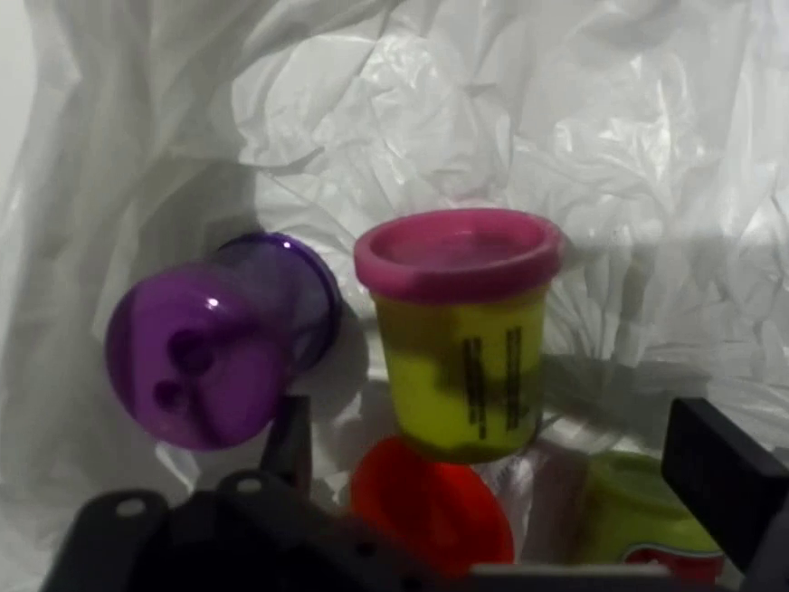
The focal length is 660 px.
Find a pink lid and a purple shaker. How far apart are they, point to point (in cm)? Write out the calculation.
Pink lid: pixel (509, 249), depth ≈ 15.8 cm
Purple shaker: pixel (223, 323), depth ≈ 15.0 cm
Gap across the image ≈ 6.9 cm
Depth gap = 15.8 - 15.0 = 0.8 cm
Straight-line distance = √(gap across the image² + depth gap²) = √(6.9² + 0.8²) = 6.9 cm
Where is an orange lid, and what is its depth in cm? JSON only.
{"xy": [424, 500], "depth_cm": 17.9}
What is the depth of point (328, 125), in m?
0.184
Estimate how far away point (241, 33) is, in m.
0.174
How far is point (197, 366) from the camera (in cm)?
15.4
